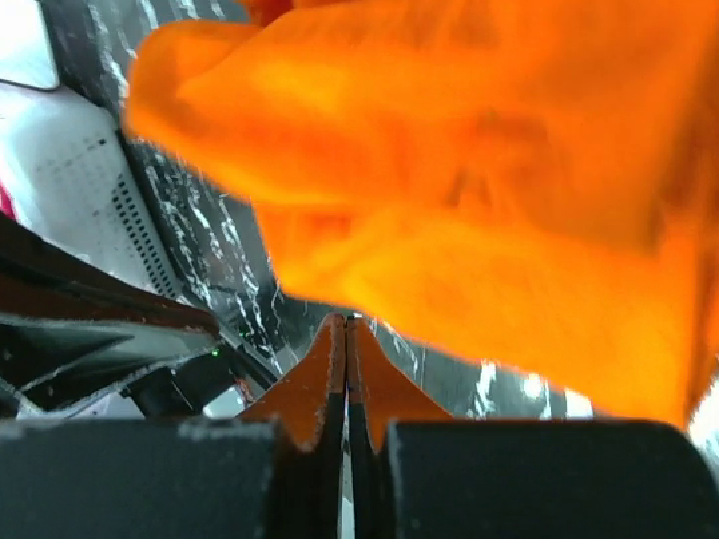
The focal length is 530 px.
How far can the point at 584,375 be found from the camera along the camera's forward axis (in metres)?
0.187

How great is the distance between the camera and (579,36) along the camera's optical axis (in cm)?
11.4

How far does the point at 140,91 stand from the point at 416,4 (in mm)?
124

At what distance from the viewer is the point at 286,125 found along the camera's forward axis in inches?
6.51

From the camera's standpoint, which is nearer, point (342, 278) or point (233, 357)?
point (342, 278)

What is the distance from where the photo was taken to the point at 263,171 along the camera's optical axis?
171 mm

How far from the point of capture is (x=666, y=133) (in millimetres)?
117

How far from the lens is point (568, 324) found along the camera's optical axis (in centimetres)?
17.6

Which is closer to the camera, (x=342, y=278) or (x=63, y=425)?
(x=63, y=425)

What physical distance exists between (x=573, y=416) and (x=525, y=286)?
10.6 cm

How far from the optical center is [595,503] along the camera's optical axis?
31 millimetres

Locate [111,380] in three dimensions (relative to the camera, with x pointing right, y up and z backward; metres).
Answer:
(-0.112, -0.050, -0.234)

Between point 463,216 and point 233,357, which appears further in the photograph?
point 233,357

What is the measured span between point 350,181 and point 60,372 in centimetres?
16.4

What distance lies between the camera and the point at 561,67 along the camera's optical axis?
0.387 feet

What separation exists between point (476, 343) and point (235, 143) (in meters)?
0.121

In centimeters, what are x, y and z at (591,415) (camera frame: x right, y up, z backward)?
(10.4, -6.5, -23.5)

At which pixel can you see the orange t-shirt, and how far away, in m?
(495, 186), 0.144 m
